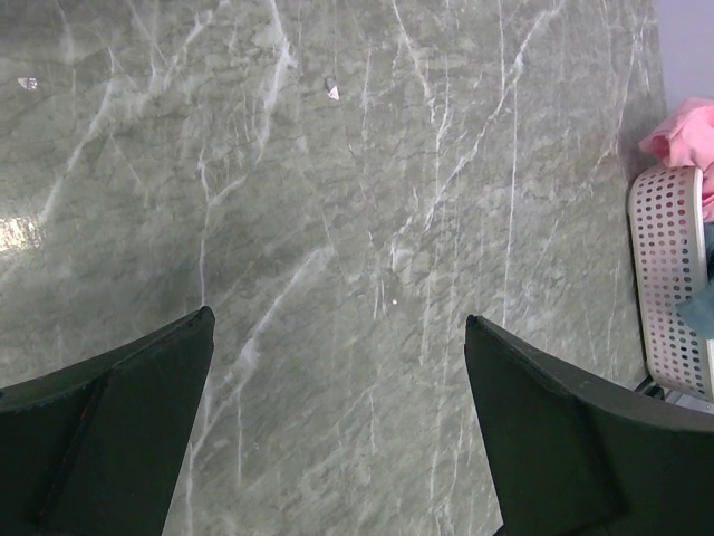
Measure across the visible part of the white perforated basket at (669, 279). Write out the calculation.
True size ≈ 29.0 cm
Edges: (663, 165), (678, 390)
Apparent size = √((678 − 663)² + (390 − 165)²) = 225 px
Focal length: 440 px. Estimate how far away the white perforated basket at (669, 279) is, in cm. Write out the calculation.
Distance from the camera = focal length × true size ÷ apparent size = 440 × 29.0 ÷ 225 = 56.7 cm
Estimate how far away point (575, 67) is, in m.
0.494
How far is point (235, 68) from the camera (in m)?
0.266
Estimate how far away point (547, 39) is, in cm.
46.0
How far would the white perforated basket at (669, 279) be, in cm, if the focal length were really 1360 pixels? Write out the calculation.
Distance from the camera = focal length × true size ÷ apparent size = 1360 × 29.0 ÷ 225 = 175.3 cm
